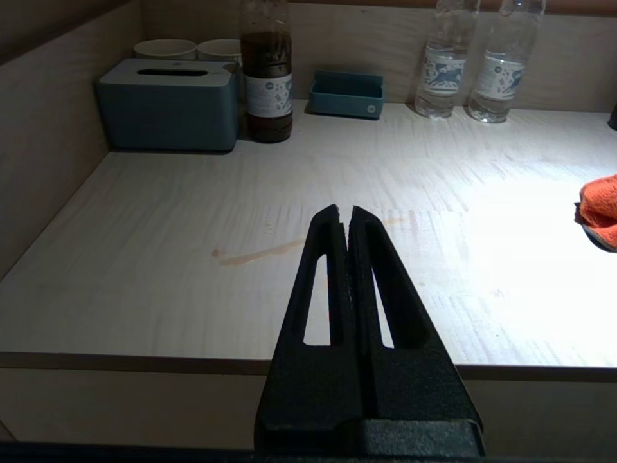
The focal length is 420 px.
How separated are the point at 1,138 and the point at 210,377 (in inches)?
10.58

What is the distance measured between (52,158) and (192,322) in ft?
0.79

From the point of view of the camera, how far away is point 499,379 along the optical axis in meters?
0.32

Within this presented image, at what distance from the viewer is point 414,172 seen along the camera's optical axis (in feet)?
1.77

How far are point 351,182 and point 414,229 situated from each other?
4.26 inches

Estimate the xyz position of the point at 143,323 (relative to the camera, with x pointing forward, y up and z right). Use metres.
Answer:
(0.335, -0.074, -0.133)

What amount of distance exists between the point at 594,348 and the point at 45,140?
1.724 ft

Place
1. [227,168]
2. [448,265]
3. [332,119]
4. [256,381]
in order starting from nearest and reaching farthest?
[256,381]
[448,265]
[227,168]
[332,119]

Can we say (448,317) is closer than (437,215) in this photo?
Yes

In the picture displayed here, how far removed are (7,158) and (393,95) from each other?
564 mm

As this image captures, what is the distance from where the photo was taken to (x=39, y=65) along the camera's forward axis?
39.8cm

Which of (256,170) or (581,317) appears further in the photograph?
(256,170)

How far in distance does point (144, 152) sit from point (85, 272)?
22.2 centimetres

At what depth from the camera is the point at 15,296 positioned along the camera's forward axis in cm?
35.0

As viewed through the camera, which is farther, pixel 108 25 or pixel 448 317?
pixel 108 25

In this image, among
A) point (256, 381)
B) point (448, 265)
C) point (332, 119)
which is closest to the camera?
point (256, 381)

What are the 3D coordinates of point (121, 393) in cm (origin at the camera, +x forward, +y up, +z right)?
(33.7, -13.1, -15.2)

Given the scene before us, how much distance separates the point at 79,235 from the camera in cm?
41.6

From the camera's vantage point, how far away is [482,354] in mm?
320

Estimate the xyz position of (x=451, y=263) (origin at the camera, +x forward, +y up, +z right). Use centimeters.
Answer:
(40.3, -3.1, 13.7)

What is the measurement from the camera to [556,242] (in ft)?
1.43

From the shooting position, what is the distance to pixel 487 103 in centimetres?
66.4

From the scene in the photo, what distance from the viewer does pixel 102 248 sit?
1.319ft
